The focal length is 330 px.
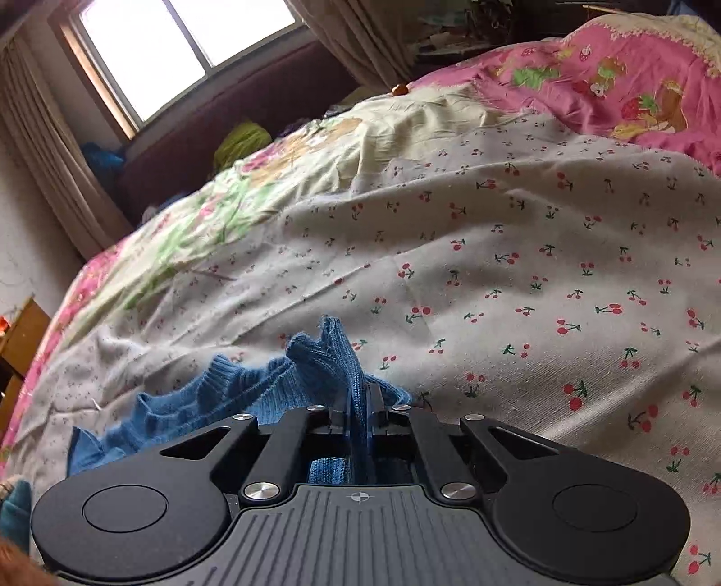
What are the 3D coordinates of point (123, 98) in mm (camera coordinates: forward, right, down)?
(1554, -1672, -1493)

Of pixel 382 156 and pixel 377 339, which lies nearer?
pixel 377 339

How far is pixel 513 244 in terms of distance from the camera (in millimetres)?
231

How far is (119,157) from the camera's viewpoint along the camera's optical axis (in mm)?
1687

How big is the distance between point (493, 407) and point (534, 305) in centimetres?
7.5

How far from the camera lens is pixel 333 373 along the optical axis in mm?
162

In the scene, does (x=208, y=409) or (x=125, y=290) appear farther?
(x=125, y=290)

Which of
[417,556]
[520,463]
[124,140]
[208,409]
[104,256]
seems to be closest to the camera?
[417,556]

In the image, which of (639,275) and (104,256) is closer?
(639,275)

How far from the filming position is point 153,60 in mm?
1466

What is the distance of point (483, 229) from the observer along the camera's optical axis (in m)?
0.249

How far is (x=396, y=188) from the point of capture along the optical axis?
0.982 feet

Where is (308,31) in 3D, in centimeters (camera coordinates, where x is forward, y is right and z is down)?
(144.1, -30.5, -163.2)

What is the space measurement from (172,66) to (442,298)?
2474 millimetres

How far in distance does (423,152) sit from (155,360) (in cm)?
40.6

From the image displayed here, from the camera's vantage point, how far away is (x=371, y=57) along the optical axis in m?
1.345

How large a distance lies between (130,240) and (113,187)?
4.214 ft

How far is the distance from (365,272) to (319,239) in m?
0.107

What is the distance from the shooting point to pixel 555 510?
0.045 m

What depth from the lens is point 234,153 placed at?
1.563 meters

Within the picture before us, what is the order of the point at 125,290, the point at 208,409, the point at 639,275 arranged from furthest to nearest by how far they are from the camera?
the point at 125,290 → the point at 208,409 → the point at 639,275

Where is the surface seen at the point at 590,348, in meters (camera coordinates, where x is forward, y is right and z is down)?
(0.143, 0.118, 0.019)

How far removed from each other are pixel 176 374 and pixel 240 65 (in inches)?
81.06
